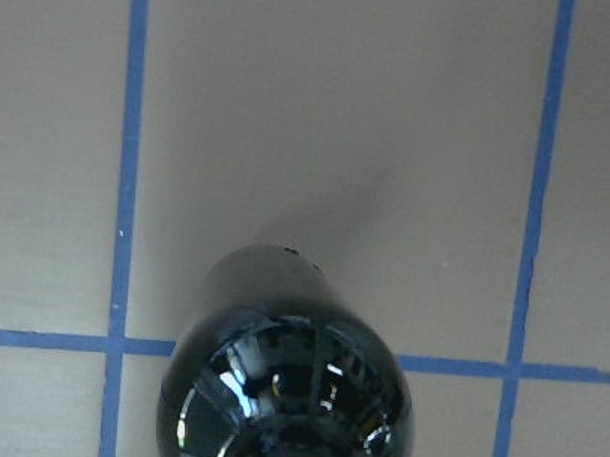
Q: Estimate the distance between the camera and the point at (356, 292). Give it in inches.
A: 16.5 inches
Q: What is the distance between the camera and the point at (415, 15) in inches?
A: 16.2 inches
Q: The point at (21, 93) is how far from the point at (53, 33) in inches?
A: 1.5 inches
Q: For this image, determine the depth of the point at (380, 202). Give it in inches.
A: 16.4 inches
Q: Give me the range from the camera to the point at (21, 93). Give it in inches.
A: 15.1 inches
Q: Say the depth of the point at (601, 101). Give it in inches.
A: 17.0 inches
